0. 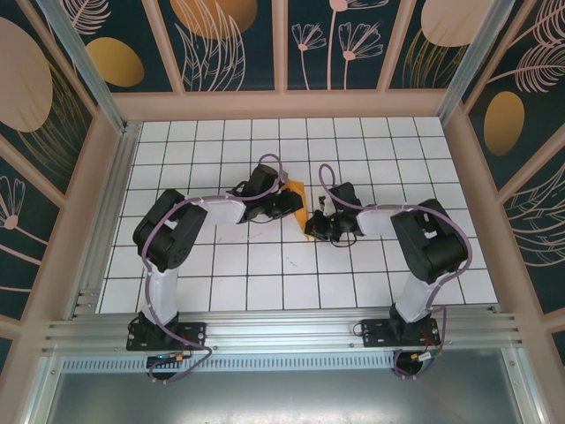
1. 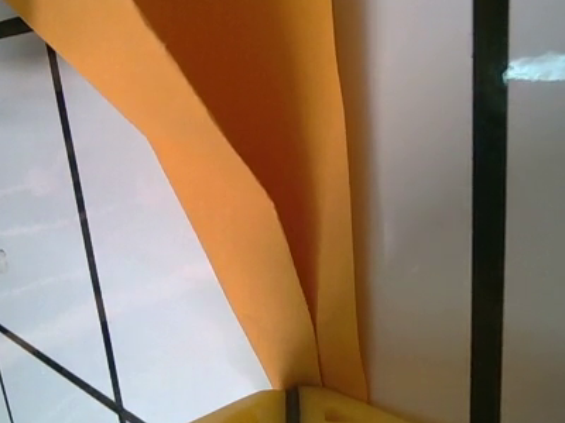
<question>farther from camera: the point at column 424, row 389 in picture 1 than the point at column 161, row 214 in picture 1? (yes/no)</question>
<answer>no</answer>
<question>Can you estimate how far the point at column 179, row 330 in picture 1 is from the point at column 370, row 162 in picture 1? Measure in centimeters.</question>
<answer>6 cm</answer>
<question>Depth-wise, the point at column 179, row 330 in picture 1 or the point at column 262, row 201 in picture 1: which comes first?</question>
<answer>the point at column 262, row 201 in picture 1</answer>
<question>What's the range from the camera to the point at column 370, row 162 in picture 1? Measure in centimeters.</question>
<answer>7 cm</answer>
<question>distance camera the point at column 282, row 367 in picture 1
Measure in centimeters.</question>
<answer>9 cm</answer>
